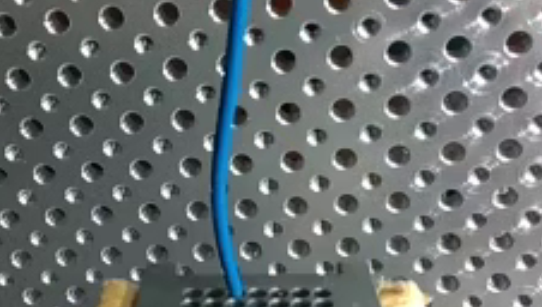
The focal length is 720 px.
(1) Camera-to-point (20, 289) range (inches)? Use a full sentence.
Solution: Point (20, 289) appears at a camera distance of 12.3 inches.
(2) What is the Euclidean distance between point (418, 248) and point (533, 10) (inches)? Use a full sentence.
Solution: As the crow flies, point (418, 248) to point (533, 10) is 3.9 inches.
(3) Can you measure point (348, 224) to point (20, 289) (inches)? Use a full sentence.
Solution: Measured in 3D, the distance from point (348, 224) to point (20, 289) is 5.8 inches.
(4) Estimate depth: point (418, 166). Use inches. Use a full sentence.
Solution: The camera's distance to point (418, 166) comes out to 10.9 inches.
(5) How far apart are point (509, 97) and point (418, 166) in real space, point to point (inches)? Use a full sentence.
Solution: The straight-line distance between point (509, 97) and point (418, 166) is 1.6 inches.
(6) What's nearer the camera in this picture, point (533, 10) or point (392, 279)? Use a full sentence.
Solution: Between point (533, 10) and point (392, 279), the lens is nearest to point (533, 10).
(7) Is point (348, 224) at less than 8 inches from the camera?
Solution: No
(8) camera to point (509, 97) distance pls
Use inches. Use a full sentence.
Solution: Relative to the camera, point (509, 97) sits at a depth of 10.5 inches.
